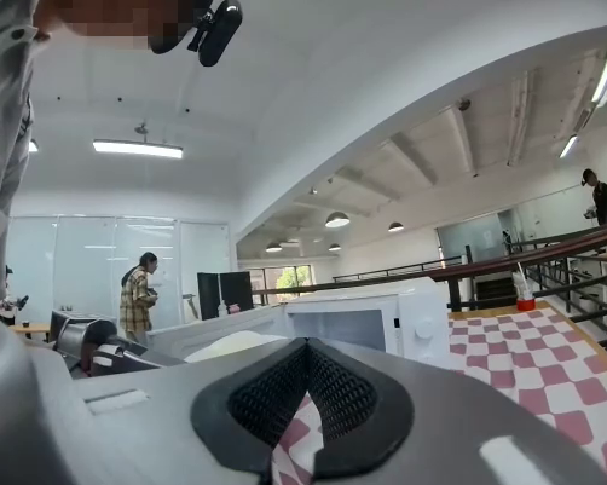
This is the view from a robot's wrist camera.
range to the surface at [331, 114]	1.66 m.
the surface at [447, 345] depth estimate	0.28 m.
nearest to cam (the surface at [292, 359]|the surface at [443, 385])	The surface at [443, 385].
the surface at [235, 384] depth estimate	0.06 m.
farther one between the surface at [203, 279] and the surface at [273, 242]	The surface at [273, 242].
